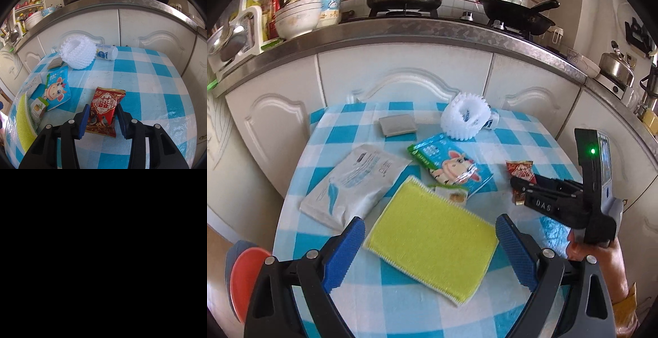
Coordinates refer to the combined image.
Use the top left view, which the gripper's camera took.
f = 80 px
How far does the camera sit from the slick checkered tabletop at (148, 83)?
15.6 centimeters
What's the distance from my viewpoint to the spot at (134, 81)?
16.2 centimeters
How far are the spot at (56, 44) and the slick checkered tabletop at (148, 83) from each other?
41.3 centimeters
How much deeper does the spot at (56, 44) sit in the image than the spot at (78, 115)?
21.3 centimeters
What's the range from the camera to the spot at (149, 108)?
12.1 centimeters
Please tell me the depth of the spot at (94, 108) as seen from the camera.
11.2 centimeters
